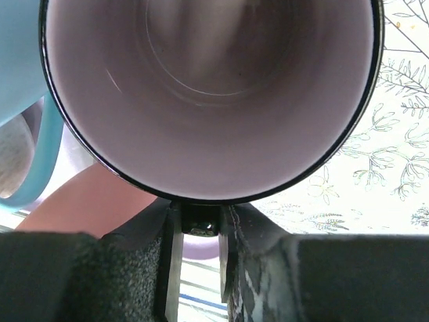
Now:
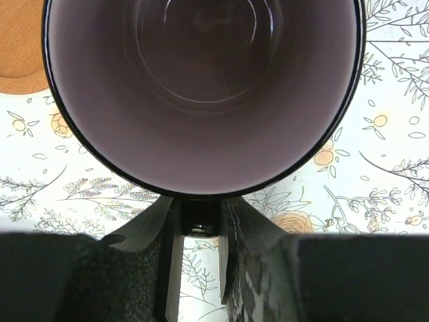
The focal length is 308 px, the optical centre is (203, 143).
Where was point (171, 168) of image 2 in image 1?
moved
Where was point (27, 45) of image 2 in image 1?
out of view
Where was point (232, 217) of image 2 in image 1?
on the gripper
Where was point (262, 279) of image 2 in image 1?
on the gripper
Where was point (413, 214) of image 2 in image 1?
out of view
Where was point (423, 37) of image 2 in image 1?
out of view
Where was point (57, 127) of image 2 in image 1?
out of view
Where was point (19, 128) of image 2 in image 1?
out of view
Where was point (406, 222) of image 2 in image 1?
out of view
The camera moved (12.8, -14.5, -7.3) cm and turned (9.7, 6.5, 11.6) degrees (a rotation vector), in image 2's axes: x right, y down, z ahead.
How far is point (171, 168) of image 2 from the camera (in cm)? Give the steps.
Same point in image 1: it moved, so can't triangulate
Depth: about 10.3 cm
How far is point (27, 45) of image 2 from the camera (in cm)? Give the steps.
Same point in image 1: out of view, so can't triangulate
Depth: about 17.0 cm
